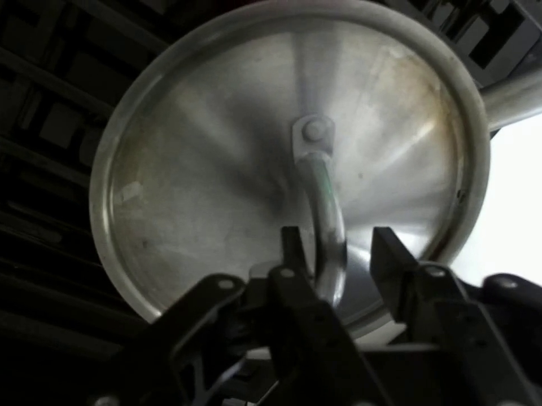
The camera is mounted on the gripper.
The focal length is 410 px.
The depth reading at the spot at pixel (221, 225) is 18.6 centimetres.
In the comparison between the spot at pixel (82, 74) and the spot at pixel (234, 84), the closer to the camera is the spot at pixel (234, 84).
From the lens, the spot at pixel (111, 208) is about 18.0 centimetres away.
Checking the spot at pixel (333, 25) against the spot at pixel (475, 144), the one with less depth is the spot at pixel (333, 25).
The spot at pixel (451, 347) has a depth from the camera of 8.8 centimetres.
